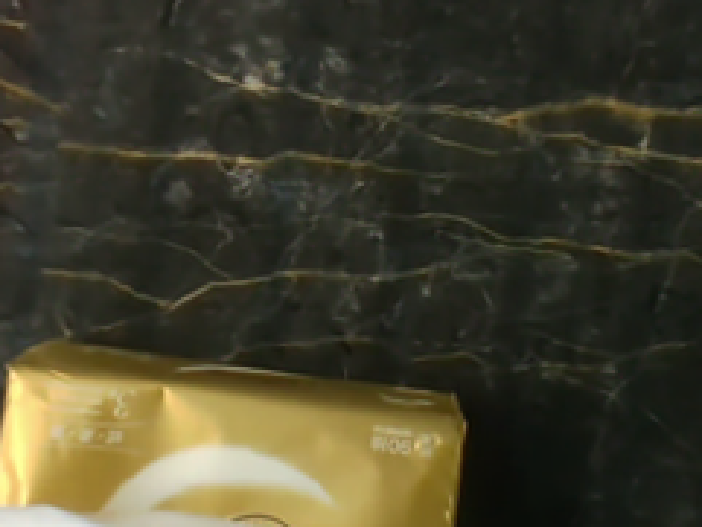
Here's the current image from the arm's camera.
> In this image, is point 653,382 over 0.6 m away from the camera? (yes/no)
No
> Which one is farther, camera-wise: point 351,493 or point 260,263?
Point 260,263
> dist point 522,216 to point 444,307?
0.039 m
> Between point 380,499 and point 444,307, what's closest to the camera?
Point 380,499
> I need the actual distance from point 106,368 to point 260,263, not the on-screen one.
0.068 m
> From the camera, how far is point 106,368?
0.381 m
